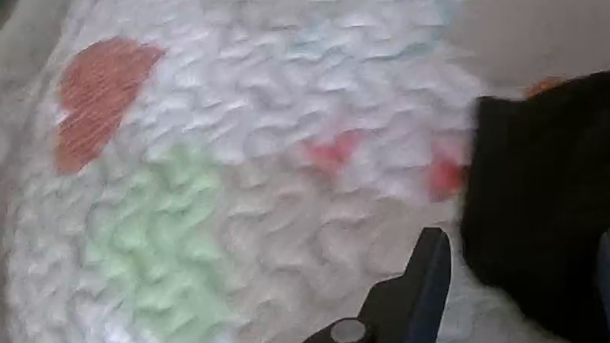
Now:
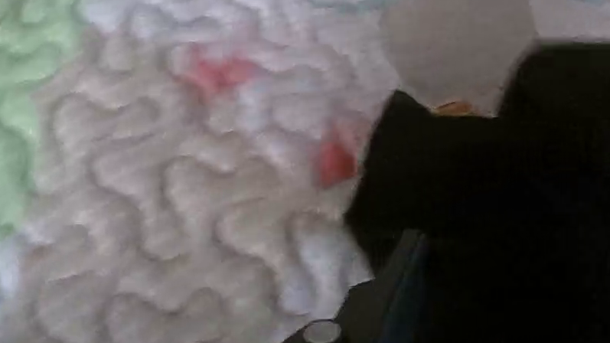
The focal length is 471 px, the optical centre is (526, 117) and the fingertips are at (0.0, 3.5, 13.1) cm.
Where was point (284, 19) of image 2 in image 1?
[368, 85]
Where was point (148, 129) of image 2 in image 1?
[294, 215]
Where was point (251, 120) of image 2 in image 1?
[369, 173]
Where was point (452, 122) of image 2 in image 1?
[541, 99]
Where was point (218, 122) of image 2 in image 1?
[345, 186]
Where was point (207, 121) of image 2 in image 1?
[336, 189]
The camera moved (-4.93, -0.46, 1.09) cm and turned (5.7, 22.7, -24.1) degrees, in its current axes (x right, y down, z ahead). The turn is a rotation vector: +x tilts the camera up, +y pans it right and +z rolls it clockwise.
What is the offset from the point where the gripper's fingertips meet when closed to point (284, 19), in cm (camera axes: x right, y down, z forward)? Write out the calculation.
Match in image 1: (368, 85)
Lens distortion: too large to triangulate
Estimated depth ≈ 17.0 cm
Right of the camera ≈ -9.8 cm
Down from the camera ≈ -4.0 cm
From the fingertips = (right, down, depth) − fingertips = (-9.8, -4.0, 17.0) − (0.0, 3.5, 13.1) = (-9.8, -7.5, 3.9) cm
Is that point where the fingertips would close? no
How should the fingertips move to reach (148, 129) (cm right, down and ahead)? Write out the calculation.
Match in image 1: (294, 215)
Lens distortion: too large to triangulate
Estimated depth ≈ 11.1 cm
Right of the camera ≈ -11.7 cm
Down from the camera ≈ 0.4 cm
From the fingertips = (right, down, depth) − fingertips = (-11.7, 0.4, 11.1) − (0.0, 3.5, 13.1) = (-11.7, -3.1, -2.0) cm
Is that point where the fingertips would close? no
